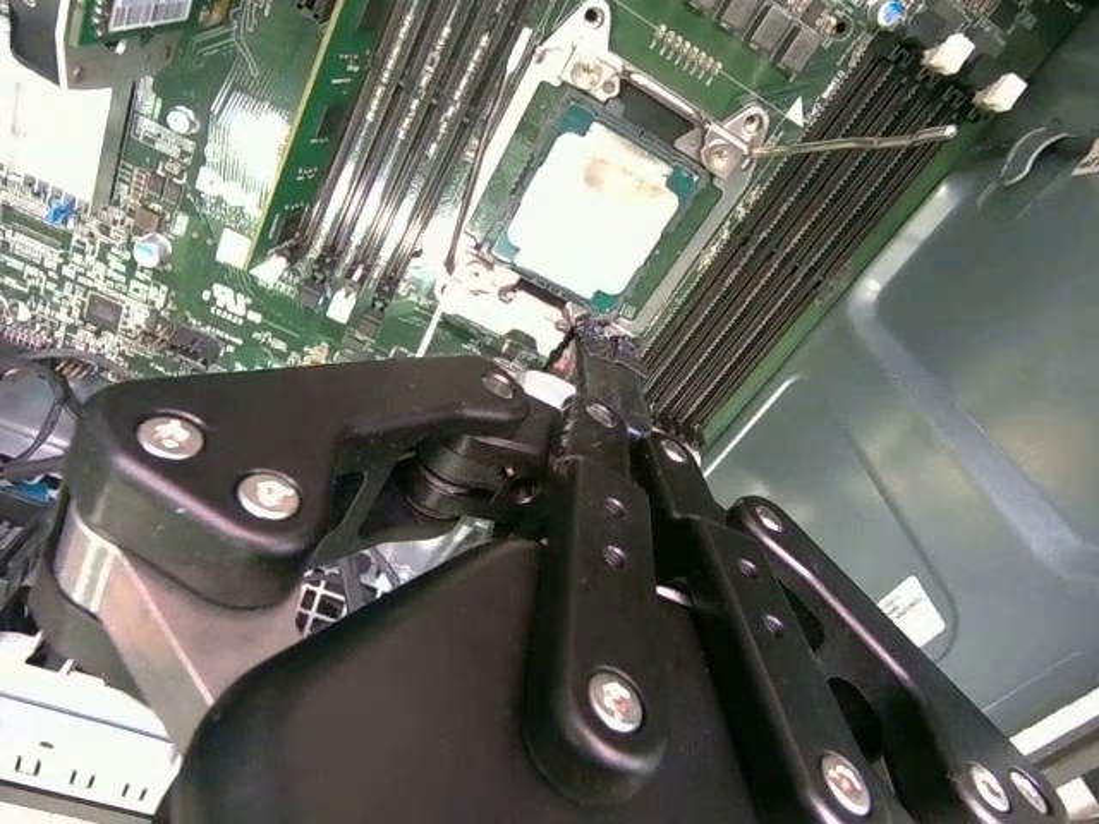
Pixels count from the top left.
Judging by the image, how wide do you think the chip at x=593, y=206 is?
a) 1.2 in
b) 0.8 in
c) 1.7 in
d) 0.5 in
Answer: c) 1.7 in
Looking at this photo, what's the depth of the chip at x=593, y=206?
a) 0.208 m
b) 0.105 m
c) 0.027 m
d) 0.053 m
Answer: a) 0.208 m
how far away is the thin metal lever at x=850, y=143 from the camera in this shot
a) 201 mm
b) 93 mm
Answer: a) 201 mm
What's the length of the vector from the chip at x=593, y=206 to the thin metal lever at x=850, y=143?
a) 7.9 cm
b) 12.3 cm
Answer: a) 7.9 cm
